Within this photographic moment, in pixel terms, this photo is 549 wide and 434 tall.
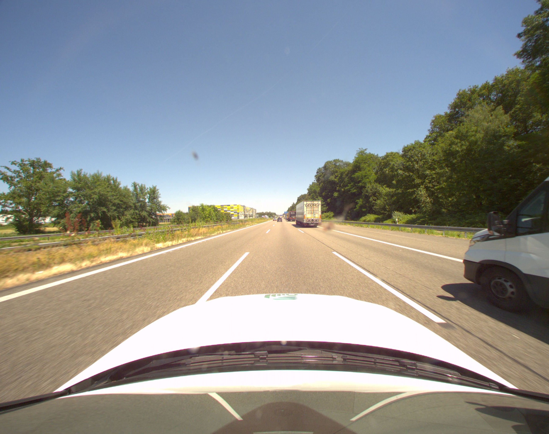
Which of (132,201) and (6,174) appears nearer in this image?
(132,201)

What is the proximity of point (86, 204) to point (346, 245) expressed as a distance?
46.9m

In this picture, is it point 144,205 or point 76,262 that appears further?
point 144,205

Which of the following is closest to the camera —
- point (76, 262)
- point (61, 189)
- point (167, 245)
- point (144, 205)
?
point (76, 262)

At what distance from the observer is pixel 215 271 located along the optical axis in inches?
227

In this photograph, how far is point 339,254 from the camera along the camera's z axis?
8124 mm

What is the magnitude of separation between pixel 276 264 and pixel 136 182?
177ft

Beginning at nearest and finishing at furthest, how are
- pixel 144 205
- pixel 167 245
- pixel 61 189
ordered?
pixel 167 245 < pixel 61 189 < pixel 144 205

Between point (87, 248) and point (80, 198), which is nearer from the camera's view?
point (87, 248)

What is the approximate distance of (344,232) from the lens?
1949 centimetres

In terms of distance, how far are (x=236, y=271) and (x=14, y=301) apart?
4218mm

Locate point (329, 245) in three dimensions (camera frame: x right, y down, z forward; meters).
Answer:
(2.71, 1.55, 10.87)

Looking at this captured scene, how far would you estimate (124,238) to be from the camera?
32.2 ft

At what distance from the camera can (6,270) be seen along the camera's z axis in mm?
5352

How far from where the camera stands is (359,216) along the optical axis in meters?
69.3

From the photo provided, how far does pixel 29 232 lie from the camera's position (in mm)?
62237

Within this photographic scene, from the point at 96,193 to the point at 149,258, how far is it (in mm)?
40579

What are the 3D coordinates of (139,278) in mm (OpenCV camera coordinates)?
(-3544, 1580, 5226)

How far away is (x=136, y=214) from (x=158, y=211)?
4.78 metres

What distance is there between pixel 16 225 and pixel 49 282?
91987 millimetres

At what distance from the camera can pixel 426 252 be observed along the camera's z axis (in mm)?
8300

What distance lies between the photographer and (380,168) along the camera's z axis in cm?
6439

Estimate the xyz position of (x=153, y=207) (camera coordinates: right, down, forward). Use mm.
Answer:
(-30379, -1963, 49859)
